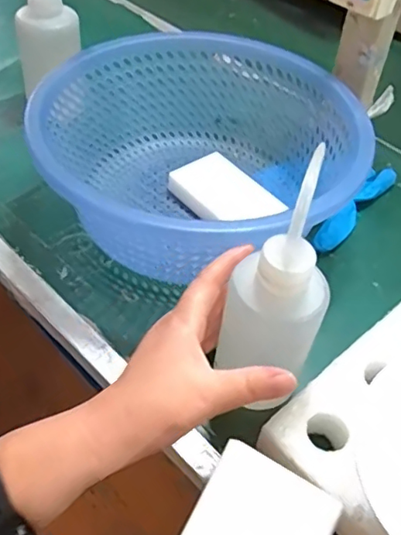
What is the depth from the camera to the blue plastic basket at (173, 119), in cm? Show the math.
Edge pixels: (28, 148), (375, 148)
Actual size across the line of sight: about 30.5 cm
Size in pixels = 375 - 28 = 347 px
Focal length: about 560 px
Distance from the camera = focal length * actual size / size in pixels = 560 * 30.5 / 347 = 49.2 cm
